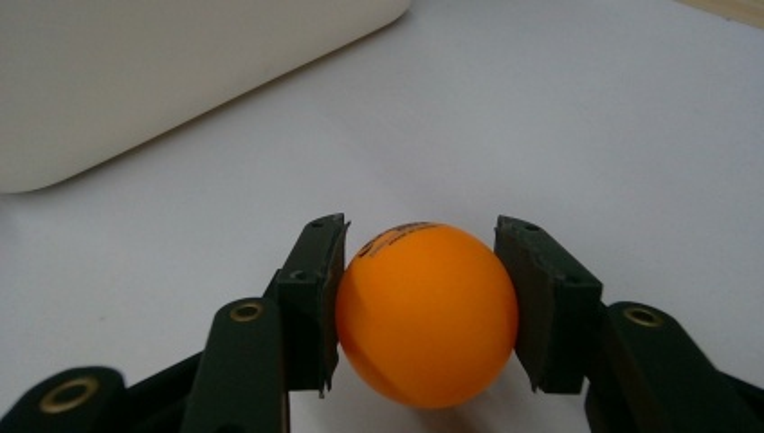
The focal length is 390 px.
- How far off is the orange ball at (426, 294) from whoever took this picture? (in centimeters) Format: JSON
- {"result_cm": 6.9}
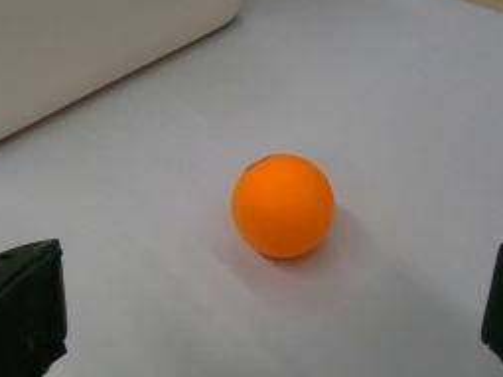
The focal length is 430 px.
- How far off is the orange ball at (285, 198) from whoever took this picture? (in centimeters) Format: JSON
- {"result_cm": 15.4}
